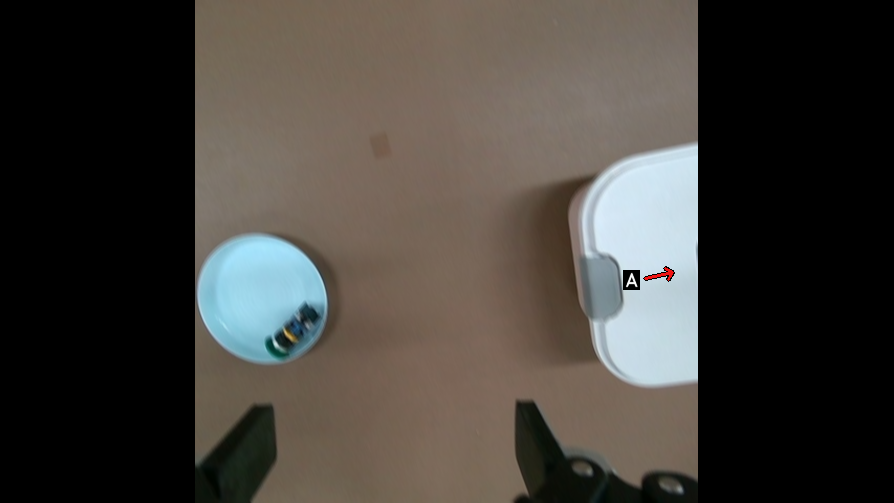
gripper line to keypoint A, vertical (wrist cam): 26 mm up
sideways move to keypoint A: 251 mm to the right
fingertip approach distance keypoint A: 230 mm
